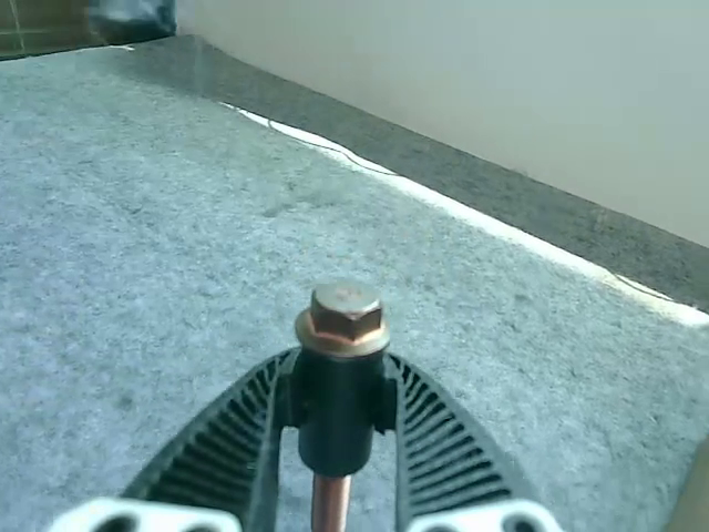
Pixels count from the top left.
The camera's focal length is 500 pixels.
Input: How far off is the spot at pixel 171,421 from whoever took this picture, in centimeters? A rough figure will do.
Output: 23 cm
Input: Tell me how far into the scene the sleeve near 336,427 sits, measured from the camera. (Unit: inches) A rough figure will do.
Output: 4 in
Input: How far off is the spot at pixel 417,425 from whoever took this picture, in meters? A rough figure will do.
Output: 0.10 m
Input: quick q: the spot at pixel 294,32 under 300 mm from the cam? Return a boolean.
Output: False
